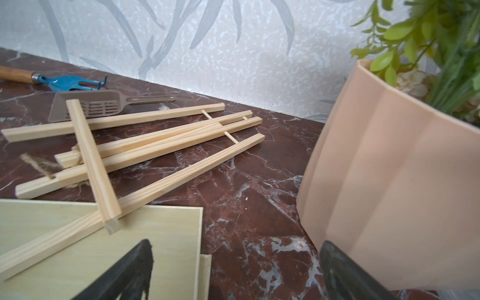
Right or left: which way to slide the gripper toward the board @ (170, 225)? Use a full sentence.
To bring the tool in line with the board @ (170, 225), nudge it left.
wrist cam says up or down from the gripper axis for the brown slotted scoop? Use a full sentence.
In the wrist camera frame, the gripper points at the brown slotted scoop by going up.
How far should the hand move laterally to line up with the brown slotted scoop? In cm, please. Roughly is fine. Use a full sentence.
Measured sideways from the fingers, the position of the brown slotted scoop is 26 centimeters to the left.
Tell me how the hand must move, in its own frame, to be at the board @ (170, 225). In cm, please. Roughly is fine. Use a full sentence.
The TCP reaches the board @ (170, 225) after a tool-frame translation of 7 centimeters to the left, 7 centimeters down and 7 centimeters forward.
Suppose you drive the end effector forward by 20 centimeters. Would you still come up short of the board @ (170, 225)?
No.
